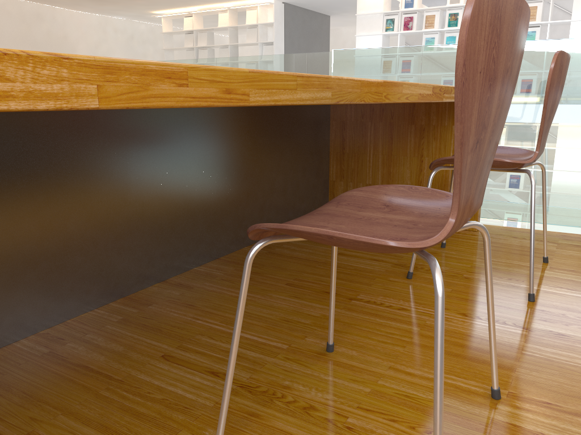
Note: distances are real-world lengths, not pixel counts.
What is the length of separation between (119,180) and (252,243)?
0.72 metres

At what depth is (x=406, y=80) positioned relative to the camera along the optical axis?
233cm

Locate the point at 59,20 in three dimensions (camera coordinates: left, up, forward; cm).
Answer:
(462, 395, 1009)

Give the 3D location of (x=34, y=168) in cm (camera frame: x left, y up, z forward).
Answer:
(61, 12, 119)

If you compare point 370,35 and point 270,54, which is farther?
point 270,54

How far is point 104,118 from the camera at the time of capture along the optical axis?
4.40 feet

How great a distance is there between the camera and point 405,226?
81cm

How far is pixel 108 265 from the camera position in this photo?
1.41 metres

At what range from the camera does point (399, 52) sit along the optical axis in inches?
91.1

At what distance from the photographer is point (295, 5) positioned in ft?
32.1

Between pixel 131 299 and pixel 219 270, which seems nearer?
pixel 131 299

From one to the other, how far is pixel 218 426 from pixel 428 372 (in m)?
0.48

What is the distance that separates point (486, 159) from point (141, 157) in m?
1.04

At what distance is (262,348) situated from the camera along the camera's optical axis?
3.85 ft

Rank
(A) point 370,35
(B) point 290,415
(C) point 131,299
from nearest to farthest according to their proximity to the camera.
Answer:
(B) point 290,415 → (C) point 131,299 → (A) point 370,35

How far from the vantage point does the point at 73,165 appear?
4.20 ft

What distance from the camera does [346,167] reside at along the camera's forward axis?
8.08ft

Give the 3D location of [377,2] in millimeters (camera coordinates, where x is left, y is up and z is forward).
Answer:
(-1410, 3509, 8201)

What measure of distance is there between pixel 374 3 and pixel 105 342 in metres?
8.19

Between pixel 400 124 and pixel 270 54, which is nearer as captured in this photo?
pixel 400 124

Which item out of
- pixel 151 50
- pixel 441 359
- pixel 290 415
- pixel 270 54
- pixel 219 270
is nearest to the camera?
pixel 441 359

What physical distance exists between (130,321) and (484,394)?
867 millimetres

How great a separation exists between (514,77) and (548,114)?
2.69 feet
